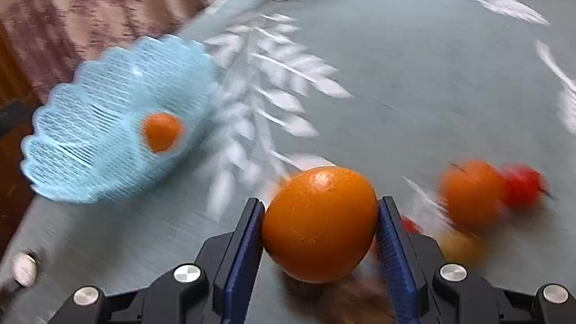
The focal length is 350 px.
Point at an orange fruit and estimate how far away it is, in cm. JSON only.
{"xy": [321, 218], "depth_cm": 10.2}
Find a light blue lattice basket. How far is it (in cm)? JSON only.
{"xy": [84, 151], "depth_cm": 31.4}
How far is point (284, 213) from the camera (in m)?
0.105
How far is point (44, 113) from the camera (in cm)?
29.3
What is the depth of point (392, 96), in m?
0.286
